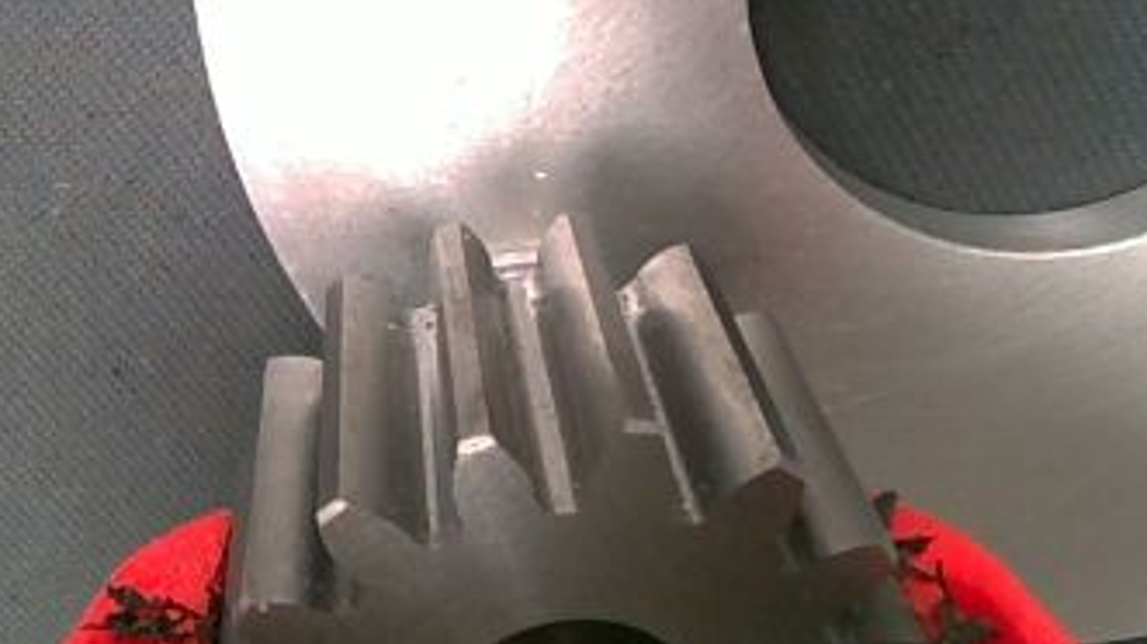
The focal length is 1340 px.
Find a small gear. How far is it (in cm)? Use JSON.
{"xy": [542, 618], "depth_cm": 7.6}
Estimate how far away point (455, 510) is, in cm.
7.4
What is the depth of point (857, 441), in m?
0.119
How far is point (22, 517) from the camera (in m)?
0.138
